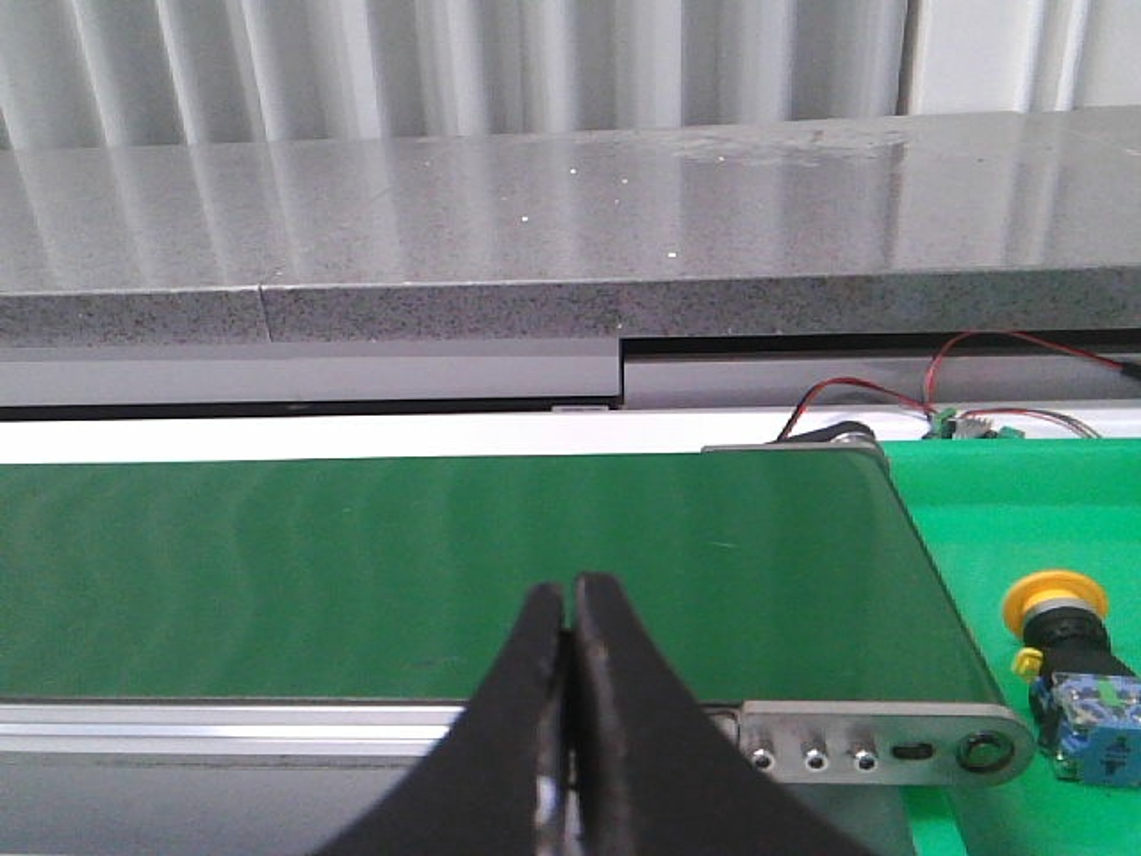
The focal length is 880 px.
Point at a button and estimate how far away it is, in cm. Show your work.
Position in the image: (1065, 669)
Edges: (1040, 570), (1116, 787)
Size in pixels = √((1116 - 1040)² + (787 - 570)²) = 230 px
True size ≈ 8.3 cm
Distance = focal length · true size / size in pixels = 880 · 8.3 / 230 = 31.8 cm
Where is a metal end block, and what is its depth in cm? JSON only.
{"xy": [867, 755], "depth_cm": 24.8}
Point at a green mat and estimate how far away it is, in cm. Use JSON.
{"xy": [1054, 518], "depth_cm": 44.5}
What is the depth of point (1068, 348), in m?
0.549
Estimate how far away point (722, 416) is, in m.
0.561
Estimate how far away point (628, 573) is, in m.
0.314
